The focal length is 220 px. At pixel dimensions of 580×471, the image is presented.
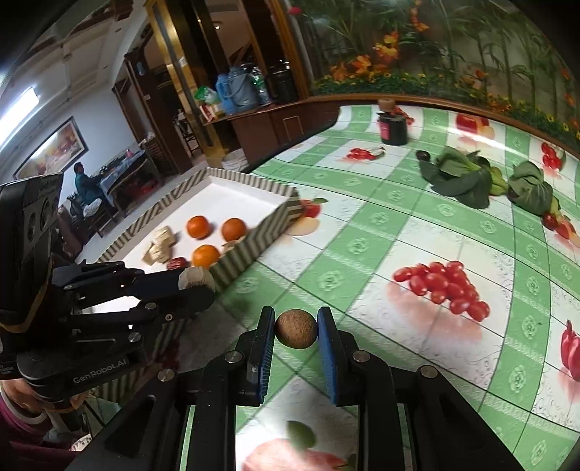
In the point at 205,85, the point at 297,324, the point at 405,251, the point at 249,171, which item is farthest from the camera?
the point at 205,85

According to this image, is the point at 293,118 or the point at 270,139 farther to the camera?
the point at 270,139

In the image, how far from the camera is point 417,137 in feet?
1.200

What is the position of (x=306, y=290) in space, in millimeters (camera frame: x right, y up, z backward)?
(13, -29, -196)

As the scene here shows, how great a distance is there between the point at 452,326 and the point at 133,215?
3.628 metres

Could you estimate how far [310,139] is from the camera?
18.19 inches

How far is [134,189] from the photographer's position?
301.6cm

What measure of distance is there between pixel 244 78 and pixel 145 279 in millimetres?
1593

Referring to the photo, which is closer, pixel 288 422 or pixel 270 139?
pixel 288 422

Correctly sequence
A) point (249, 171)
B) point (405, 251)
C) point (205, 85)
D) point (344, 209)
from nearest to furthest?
1. point (405, 251)
2. point (344, 209)
3. point (249, 171)
4. point (205, 85)

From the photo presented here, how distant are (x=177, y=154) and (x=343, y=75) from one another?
314.5 cm

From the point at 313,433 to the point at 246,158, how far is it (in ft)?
6.233

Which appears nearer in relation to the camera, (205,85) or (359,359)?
(359,359)

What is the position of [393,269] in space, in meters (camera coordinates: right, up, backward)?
(0.091, -0.010, -0.185)

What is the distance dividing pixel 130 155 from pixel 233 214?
4133 millimetres

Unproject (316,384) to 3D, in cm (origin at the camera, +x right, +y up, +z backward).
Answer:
(1.7, -8.9, -13.8)

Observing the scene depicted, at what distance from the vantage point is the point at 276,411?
129mm

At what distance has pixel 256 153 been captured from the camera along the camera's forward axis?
60.83 inches

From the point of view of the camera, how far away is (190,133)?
3.585 m

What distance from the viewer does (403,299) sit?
0.164m

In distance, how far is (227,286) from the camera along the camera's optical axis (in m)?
0.222

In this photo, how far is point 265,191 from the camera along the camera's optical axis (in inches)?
11.35

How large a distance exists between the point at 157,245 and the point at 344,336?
0.868ft
